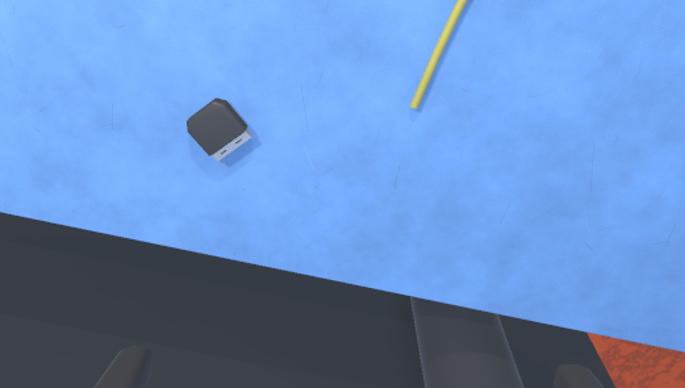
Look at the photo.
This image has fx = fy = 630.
Would you say the plug @ x=218, y=129 lies more than 20 cm from where the camera is? Answer in JSON. Answer: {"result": true}
Camera-to-spot at x=665, y=165 range in cm? Answer in JSON. Answer: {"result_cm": 47.4}
The spot at x=322, y=165 is it farther from camera than the spot at x=385, y=307? Answer in JSON. Answer: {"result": false}
Find the depth of the spot at x=337, y=358. Report lengths in cm. Answer in JSON. Answer: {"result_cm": 70.3}
Can you tell how far the spot at x=625, y=82 is from the camera in cm? Answer in JSON. Answer: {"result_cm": 44.4}
how far away is the plug @ x=218, y=129 from the spot at x=322, y=165
Report lengths in cm. Answer in JSON. Answer: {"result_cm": 8.2}
